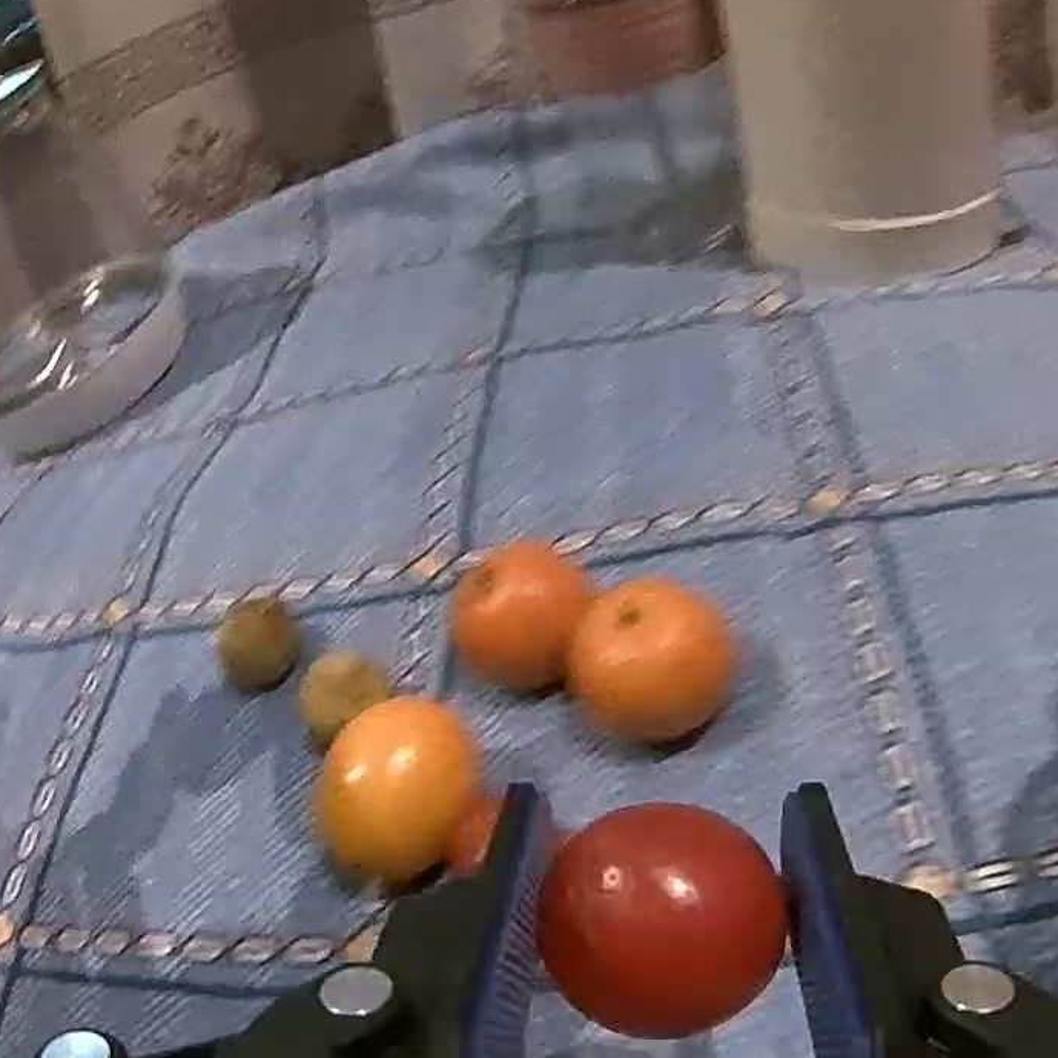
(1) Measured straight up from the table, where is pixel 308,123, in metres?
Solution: 0.062 m.
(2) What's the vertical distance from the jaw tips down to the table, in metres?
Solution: 0.072 m.
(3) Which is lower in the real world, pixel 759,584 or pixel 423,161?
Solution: Pixel 759,584.
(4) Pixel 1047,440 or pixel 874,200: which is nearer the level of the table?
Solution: Pixel 1047,440.
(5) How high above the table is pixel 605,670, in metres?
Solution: 0.024 m.
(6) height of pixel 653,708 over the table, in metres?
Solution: 0.016 m.
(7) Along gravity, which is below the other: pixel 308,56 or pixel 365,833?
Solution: Pixel 365,833.
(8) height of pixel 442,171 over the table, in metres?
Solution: 0.031 m.
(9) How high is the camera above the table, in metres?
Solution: 0.186 m.
